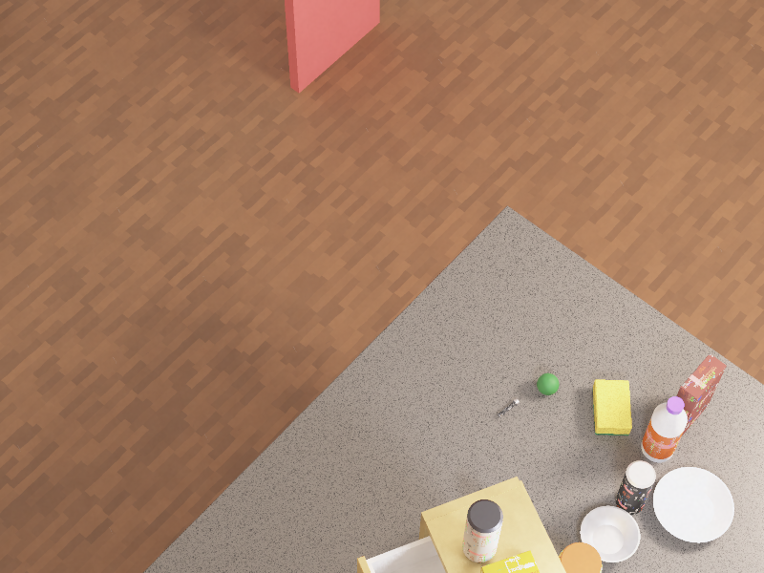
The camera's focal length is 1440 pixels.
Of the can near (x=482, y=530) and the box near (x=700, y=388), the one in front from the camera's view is the can.
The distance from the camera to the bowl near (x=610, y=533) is 2.6 meters.
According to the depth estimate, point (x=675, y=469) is 2.7 meters from the camera.
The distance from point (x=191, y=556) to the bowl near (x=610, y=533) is 0.8 meters.
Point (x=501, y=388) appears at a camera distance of 2.8 meters.
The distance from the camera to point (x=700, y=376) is 2.6 meters.
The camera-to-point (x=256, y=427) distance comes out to 3.5 meters.
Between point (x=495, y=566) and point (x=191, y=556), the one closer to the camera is point (x=495, y=566).
